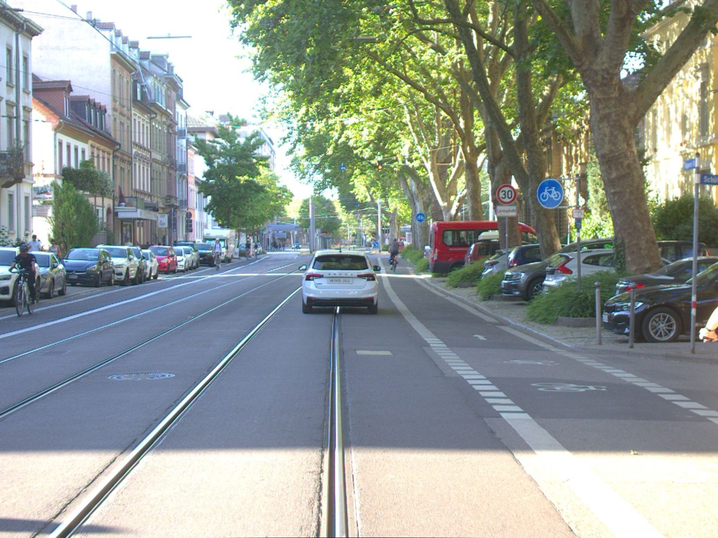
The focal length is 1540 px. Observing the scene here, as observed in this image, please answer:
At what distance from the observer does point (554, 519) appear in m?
8.73

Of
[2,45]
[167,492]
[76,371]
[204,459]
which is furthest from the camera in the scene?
[2,45]

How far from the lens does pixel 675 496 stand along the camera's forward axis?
378 inches

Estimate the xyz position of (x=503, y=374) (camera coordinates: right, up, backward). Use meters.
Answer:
(1.75, -1.27, -18.64)

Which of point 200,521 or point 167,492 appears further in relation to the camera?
point 167,492

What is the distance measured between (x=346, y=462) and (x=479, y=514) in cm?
242

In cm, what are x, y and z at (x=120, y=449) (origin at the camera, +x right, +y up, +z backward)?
(-180, -135, -1159)

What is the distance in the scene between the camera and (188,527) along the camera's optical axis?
27.3 ft

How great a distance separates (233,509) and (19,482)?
1759mm

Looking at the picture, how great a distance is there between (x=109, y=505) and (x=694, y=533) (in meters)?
3.49

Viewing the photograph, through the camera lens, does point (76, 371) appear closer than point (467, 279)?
Yes

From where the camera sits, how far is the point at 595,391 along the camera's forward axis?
54.2 feet

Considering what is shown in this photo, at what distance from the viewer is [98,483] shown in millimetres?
10058

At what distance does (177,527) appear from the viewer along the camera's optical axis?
8.46 metres

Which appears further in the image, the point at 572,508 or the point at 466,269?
the point at 466,269

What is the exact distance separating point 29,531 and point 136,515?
702 mm

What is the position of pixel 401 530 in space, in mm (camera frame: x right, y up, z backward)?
(229, -1404, -8322)

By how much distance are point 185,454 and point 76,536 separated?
3.30 metres

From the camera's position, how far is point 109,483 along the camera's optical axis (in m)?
9.95

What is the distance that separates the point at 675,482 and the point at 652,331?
15651 millimetres

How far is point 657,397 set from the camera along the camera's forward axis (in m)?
15.9

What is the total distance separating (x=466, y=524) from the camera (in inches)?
334

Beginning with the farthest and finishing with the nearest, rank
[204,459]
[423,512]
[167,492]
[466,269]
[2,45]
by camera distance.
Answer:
[2,45] → [466,269] → [204,459] → [167,492] → [423,512]
